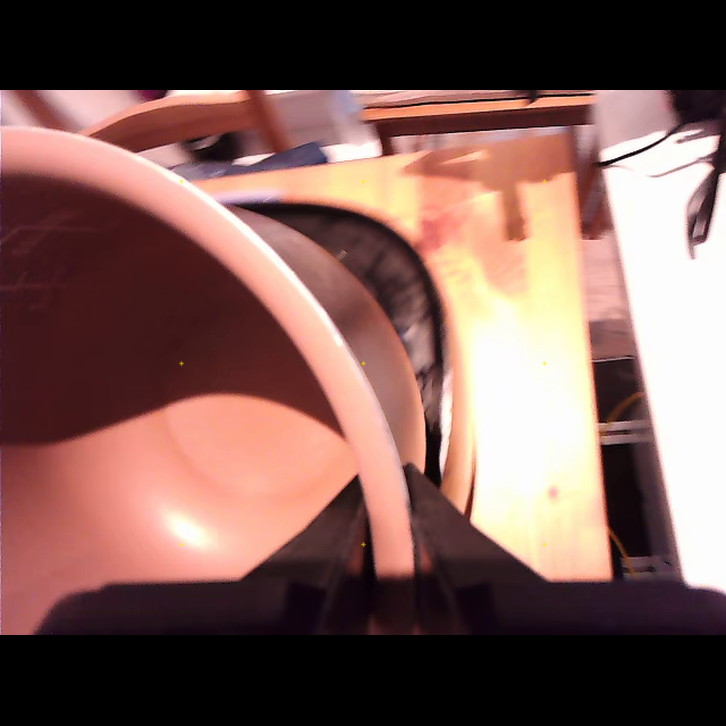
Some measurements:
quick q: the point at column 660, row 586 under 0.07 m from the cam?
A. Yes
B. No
A. Yes
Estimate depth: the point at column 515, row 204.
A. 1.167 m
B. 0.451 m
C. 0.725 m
B. 0.451 m
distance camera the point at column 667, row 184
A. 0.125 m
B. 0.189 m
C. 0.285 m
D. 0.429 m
D. 0.429 m
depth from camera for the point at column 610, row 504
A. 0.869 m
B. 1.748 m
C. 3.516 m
A. 0.869 m
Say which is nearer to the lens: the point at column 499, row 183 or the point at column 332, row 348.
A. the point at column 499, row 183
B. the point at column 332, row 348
B. the point at column 332, row 348
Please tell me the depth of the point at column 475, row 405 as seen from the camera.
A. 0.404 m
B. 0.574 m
A. 0.404 m
